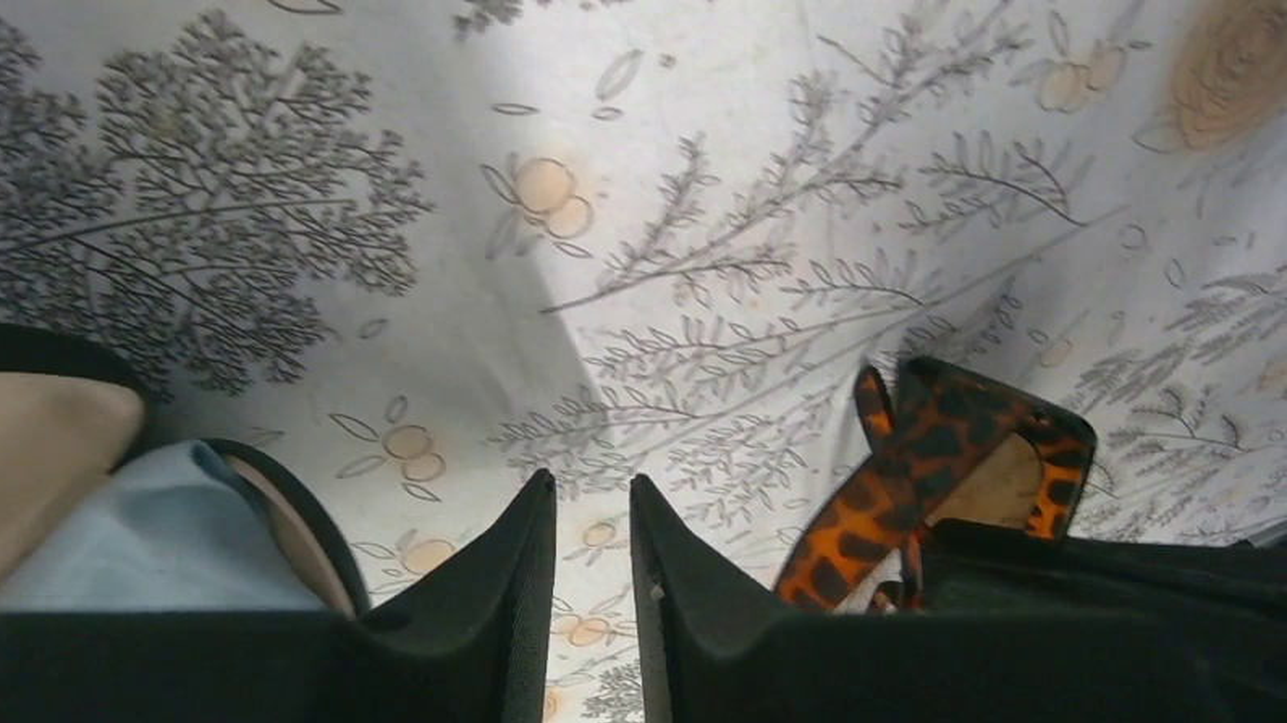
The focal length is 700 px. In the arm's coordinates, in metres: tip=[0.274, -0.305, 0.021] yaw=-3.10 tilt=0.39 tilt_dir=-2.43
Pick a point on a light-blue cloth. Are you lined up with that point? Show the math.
Light-blue cloth: at (160, 545)
Where the gripper would land: (577, 444)
Gap right in the image ≈ -0.076 m
Gap up in the image ≈ 0.018 m (measured parallel to the ground, though from here the point appears below the landing spot)
Image right, in the arm's axes = (cos(yaw), sin(yaw)) = (cos(-3.10), sin(-3.10)) = (-0.999, -0.042)
Image up, in the arm's axes = (-sin(yaw), cos(yaw)) = (0.042, -0.999)
Move = gap right × image right + gap up × image up = -0.076 × (-0.999, -0.042) + 0.018 × (0.042, -0.999) = (0.077, -0.015) m
Goal = tip + move = (0.274, -0.305) + (0.077, -0.015) = (0.351, -0.320) m
Distance to move = √(0.077² + (-0.015)²) = 0.078 m
Lined up (within 0.02 m)? 0.078 ≥ 0.02, so no
